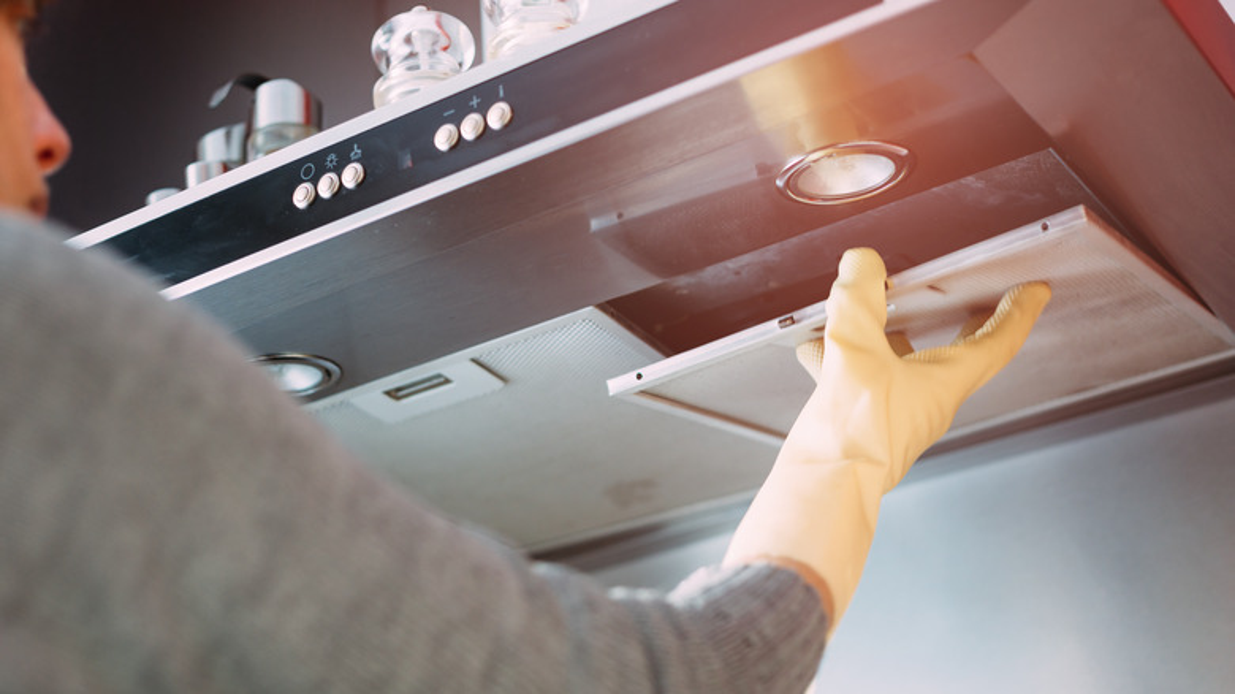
[request] Tell me whether pixel 379,564 is closer to the camera than the yellow rubber glove seen at 865,427.
[reply] yes
[request] Where along the depth axis is the recessed light lens seen at 844,173, counting from the camera in cm?
[reply] The depth is 91.0 cm.
[request] Looking at this photo, what's the depth of pixel 545,293 in cm?
[reply] 99.6 cm.
